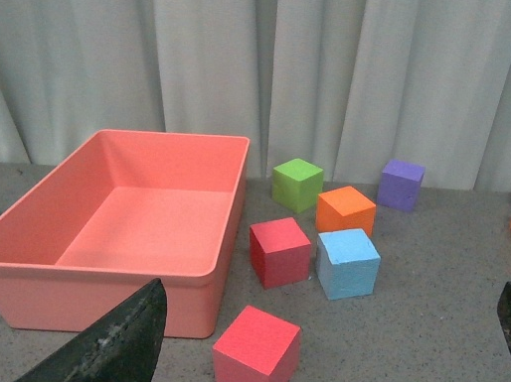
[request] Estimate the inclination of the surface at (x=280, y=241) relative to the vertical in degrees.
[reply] approx. 89 degrees
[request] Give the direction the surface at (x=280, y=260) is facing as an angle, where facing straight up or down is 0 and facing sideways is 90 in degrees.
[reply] approx. 88 degrees
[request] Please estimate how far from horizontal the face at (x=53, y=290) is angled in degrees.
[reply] approx. 84 degrees
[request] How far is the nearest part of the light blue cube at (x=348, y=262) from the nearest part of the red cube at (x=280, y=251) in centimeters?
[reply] approx. 1.0 centimetres
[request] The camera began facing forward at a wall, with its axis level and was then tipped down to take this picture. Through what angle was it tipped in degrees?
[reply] approx. 29 degrees
